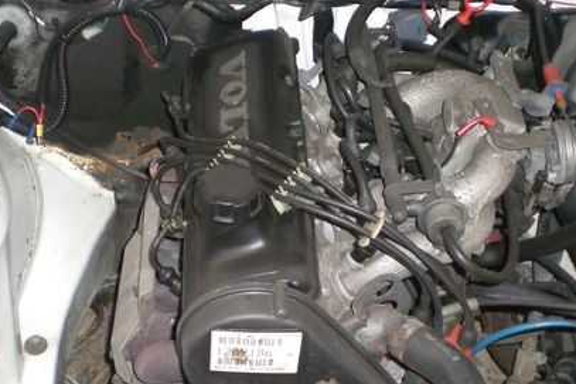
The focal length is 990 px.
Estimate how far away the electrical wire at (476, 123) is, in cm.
120.4
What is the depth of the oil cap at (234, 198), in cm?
105.0
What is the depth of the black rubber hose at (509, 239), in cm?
113.5
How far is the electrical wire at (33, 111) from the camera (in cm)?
135.1
